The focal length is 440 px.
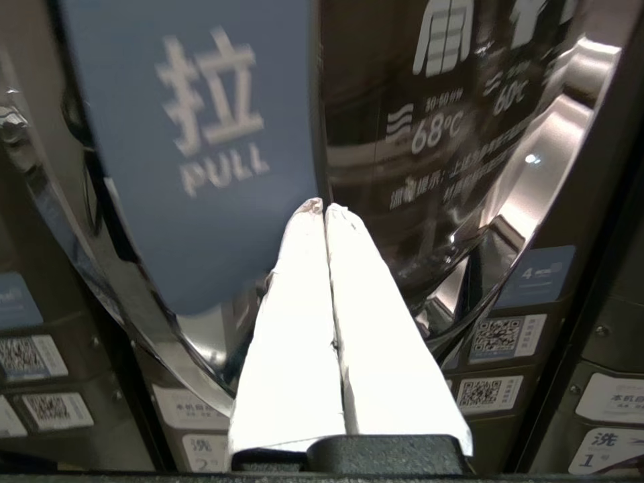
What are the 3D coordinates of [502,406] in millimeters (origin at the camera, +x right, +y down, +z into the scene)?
(304, 281, 770)

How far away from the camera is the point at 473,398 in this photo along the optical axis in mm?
747

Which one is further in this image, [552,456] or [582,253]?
[552,456]

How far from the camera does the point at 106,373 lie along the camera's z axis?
0.702 m

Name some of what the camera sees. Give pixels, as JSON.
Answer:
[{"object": "blue PULL label", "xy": [202, 155]}]

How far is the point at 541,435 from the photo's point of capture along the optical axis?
2.784 ft

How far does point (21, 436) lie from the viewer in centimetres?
73.3

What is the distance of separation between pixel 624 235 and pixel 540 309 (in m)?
0.140

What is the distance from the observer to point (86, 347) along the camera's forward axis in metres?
0.650

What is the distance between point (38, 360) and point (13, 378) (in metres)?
0.066

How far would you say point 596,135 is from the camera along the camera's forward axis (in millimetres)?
508

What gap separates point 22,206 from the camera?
0.507 metres

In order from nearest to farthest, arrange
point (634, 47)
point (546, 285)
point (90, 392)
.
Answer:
point (634, 47), point (546, 285), point (90, 392)

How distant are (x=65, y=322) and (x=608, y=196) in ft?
2.444

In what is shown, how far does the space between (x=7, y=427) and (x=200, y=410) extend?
35.5 centimetres

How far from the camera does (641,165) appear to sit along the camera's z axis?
558 millimetres

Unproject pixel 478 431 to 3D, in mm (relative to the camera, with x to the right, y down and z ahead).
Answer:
(276, 337, 803)

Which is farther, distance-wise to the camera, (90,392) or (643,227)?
(90,392)
